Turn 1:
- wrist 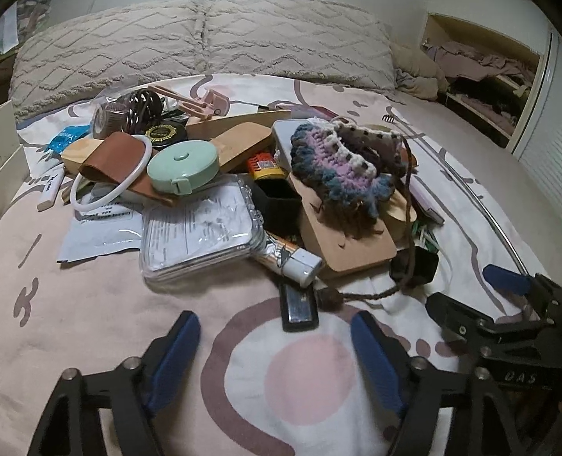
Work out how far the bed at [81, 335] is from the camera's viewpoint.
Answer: The camera is 3.3 inches from the bed at [81, 335].
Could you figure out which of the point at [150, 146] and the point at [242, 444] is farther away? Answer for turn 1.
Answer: The point at [150, 146] is deeper.
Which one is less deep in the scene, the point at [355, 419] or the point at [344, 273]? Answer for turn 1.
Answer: The point at [355, 419].
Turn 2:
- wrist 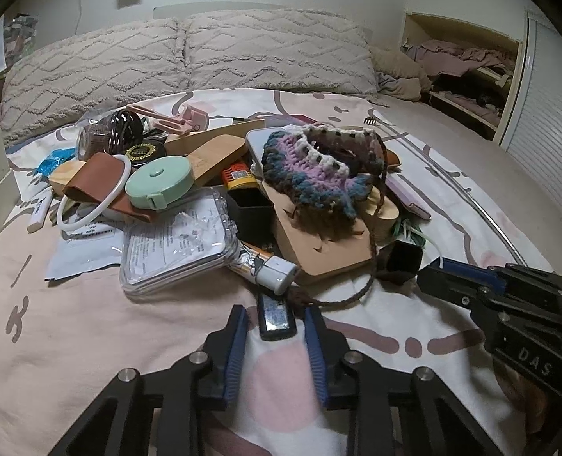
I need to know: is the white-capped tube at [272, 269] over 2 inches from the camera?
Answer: Yep.
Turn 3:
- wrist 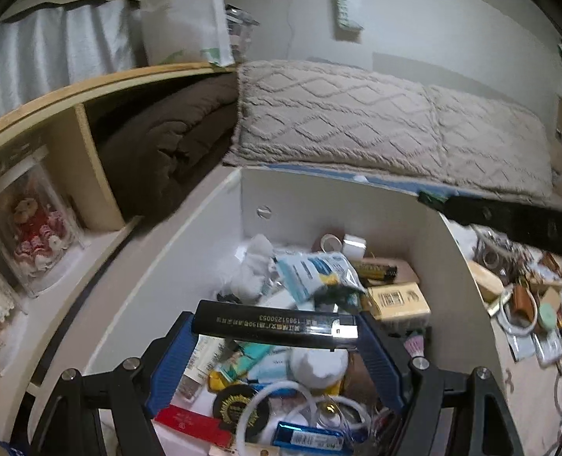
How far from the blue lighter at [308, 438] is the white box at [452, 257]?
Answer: Around 8.6 inches.
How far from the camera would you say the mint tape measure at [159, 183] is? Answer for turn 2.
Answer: That's 5.2 inches.
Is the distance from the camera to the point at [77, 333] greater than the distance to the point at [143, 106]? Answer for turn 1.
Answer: Nope.
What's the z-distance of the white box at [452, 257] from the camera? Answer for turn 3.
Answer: Depth: 8.0 inches.
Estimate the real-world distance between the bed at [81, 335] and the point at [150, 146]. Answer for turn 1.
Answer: About 5.4 inches apart.
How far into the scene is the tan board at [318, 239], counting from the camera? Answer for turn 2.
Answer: Maybe 5.2 inches.
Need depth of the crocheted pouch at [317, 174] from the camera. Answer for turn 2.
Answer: About 5.2 inches.
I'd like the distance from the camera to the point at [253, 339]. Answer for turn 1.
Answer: Approximately 4.1 inches.
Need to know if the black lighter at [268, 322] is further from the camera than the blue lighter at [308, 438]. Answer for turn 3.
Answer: Nope.
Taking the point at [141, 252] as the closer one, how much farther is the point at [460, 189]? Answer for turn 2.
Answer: My estimate is 5.4 inches.
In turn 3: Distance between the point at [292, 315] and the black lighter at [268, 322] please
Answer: Around 0.5 inches.
